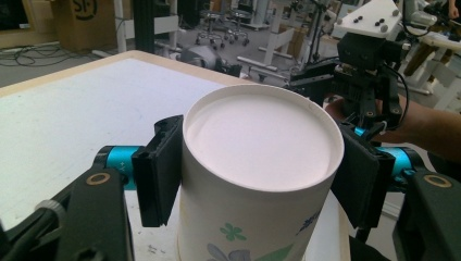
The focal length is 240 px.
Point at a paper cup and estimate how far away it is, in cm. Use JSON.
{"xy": [263, 149], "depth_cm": 7.1}
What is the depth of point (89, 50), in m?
2.28
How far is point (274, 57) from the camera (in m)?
3.17
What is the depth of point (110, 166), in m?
0.07
